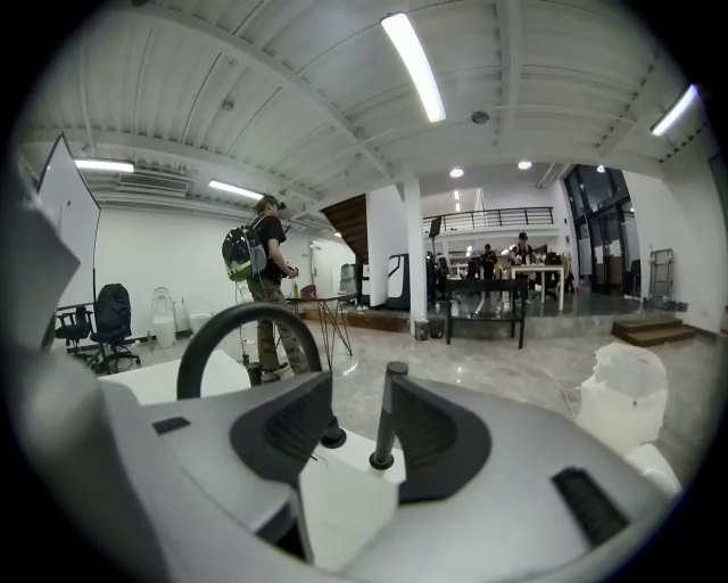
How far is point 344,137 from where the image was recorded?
1.908m

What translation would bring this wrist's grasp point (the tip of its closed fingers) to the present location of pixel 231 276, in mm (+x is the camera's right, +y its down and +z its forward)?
(-1035, -160, 1060)

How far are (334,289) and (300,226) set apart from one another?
2.217m

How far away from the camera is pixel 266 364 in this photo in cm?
149.4

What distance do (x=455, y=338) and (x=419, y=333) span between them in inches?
21.43

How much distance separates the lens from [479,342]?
6.620 ft

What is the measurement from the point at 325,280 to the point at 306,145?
146.93 inches

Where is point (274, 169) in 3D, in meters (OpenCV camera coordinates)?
(-1.523, -2.092, 2.418)

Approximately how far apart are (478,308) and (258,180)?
3981mm

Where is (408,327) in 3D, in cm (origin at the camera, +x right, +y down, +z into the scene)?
(75.6, 61.6, 269.9)

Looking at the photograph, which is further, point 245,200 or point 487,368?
point 245,200

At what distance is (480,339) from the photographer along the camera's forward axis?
82.22 inches

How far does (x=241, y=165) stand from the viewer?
203.8cm

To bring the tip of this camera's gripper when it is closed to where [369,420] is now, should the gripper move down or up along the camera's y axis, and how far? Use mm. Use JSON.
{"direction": "down", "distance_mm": 810}

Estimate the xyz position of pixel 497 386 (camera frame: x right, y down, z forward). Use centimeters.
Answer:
(113.6, 81.5, 110.2)

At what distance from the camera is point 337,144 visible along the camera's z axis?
2.035 meters

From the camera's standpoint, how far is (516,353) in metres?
1.521

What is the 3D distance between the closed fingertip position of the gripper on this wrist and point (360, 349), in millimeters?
2204

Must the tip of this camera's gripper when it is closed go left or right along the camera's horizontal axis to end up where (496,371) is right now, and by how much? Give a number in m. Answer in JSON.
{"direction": "right", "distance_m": 1.293}

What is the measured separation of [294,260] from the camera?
4.626 m

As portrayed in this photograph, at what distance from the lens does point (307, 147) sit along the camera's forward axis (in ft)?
6.688

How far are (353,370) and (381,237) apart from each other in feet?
8.726

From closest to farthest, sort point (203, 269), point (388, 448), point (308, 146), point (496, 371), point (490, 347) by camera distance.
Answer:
point (388, 448) < point (496, 371) < point (490, 347) < point (308, 146) < point (203, 269)

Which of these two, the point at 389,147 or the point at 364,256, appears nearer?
the point at 389,147

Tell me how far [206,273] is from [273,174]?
2.480 metres

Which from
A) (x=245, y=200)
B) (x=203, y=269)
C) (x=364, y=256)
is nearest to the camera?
(x=203, y=269)

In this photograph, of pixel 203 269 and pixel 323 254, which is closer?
pixel 203 269
